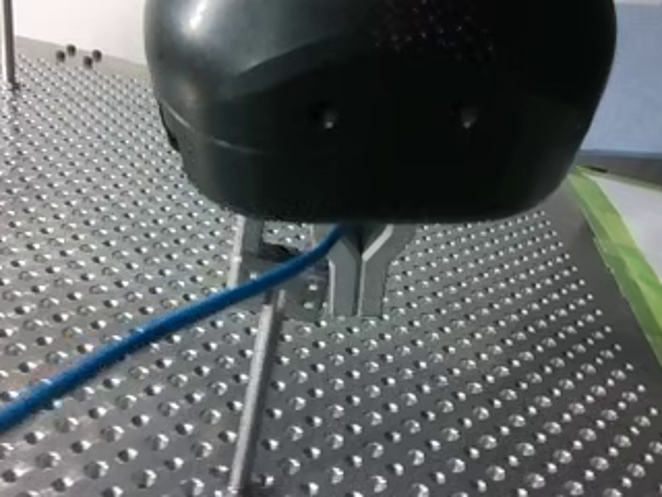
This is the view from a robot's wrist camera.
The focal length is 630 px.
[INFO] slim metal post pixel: x=253, y=404
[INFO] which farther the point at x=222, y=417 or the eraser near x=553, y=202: eraser not found
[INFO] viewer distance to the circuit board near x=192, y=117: circuit board not visible
